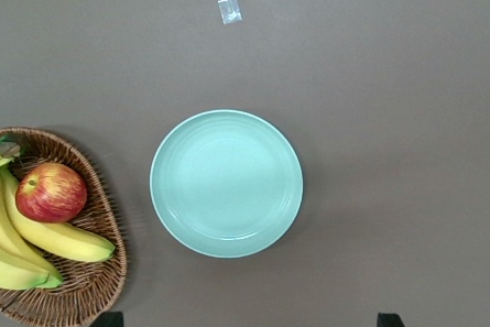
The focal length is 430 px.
- the plate seen at (225, 170) - width: 198 millimetres
- the red-yellow apple depth: 502 millimetres
- the plate seen at (225, 170) z-depth: 572 millimetres
- the red-yellow apple seen at (51, 194) ↔ the brown wicker basket seen at (90, 289) distance: 164 millimetres
